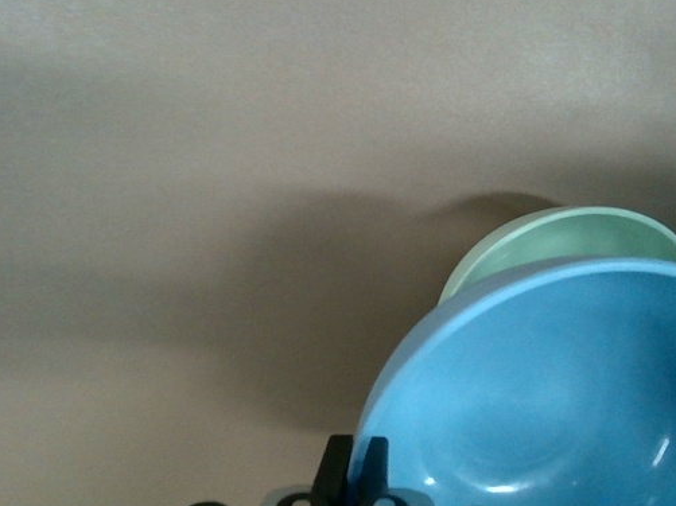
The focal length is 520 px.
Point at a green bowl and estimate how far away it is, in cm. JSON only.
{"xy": [566, 232], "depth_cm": 24.5}
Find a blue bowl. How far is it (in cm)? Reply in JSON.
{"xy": [617, 404], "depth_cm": 19.5}
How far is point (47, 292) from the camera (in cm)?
25.7
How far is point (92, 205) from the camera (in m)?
0.245
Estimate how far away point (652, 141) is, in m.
0.268
